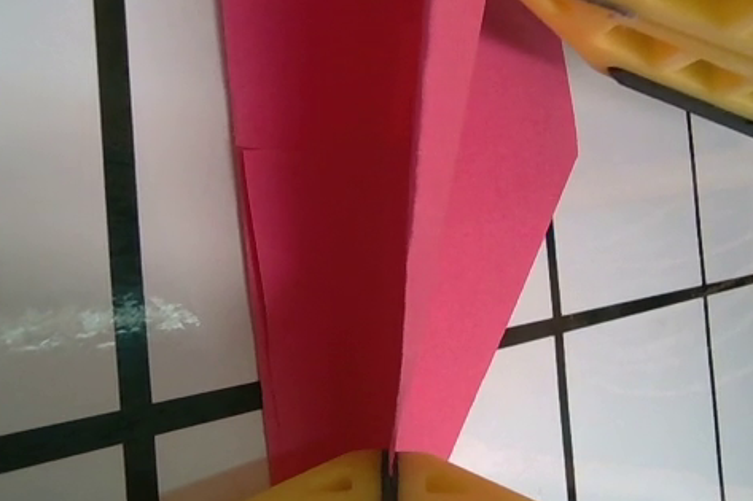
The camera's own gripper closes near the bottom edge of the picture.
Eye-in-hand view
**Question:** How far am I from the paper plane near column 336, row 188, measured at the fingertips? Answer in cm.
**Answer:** 4.5 cm

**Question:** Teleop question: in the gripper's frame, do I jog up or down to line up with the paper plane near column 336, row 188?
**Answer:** up

